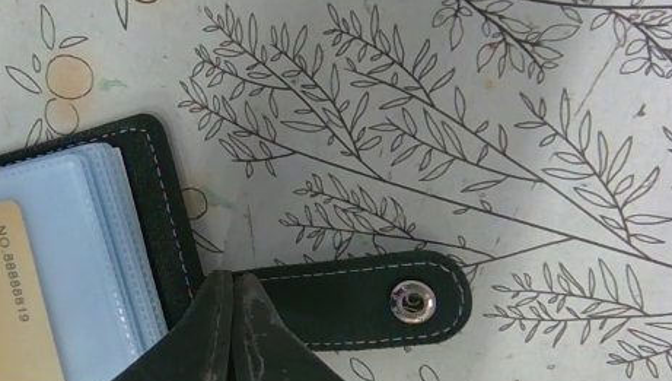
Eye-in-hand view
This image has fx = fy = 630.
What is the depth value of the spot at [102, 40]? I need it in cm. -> 14.4 centimeters
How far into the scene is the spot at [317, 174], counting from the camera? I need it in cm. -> 14.5 centimeters
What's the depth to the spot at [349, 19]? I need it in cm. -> 13.9 centimeters
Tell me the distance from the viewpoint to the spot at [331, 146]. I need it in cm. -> 14.4 centimeters
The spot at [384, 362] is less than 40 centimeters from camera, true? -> Yes
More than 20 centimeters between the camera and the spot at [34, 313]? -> No
